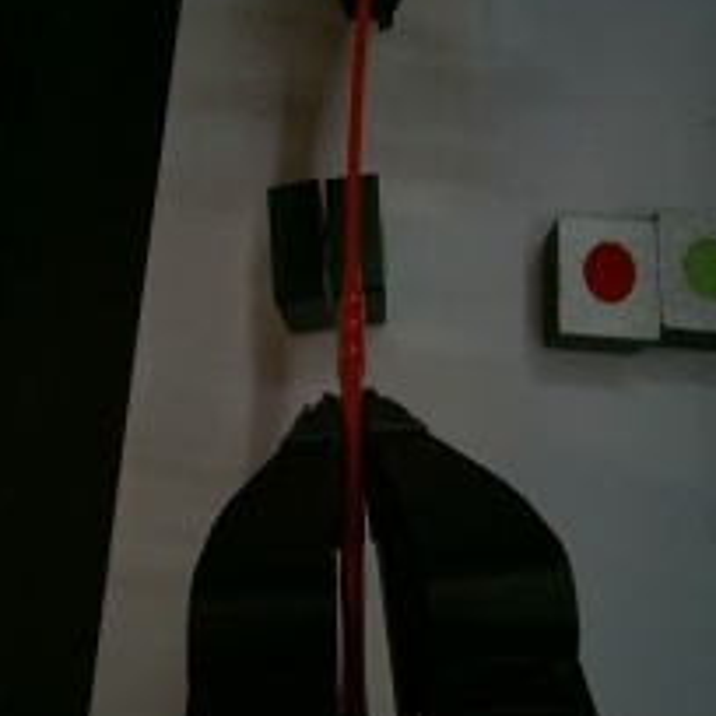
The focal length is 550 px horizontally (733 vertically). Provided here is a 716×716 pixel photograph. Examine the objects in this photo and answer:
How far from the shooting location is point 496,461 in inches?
8.08

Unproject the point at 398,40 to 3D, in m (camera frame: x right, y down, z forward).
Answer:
(0.017, -0.103, 0.236)

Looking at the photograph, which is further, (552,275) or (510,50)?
(510,50)

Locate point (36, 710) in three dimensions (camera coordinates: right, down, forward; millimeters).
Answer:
(-120, 99, 198)

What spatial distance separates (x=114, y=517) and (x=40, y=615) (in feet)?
0.128

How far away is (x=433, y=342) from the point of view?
214 mm

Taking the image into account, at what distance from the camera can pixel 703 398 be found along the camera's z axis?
8.08 inches

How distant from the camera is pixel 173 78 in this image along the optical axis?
0.239m

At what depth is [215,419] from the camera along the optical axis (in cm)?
21.4

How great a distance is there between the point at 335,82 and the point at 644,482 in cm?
16.9

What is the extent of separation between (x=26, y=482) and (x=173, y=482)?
61mm

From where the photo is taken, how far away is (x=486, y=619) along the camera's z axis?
0.239ft

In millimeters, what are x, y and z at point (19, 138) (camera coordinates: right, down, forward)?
(-153, -74, 237)

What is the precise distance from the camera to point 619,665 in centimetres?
19.2

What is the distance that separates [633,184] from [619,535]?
0.332 feet

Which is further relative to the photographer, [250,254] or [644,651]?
[250,254]

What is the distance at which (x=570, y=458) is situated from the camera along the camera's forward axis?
20.4 centimetres

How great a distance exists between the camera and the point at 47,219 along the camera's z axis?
230 mm

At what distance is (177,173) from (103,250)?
0.040m

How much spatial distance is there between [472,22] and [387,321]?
0.345 ft
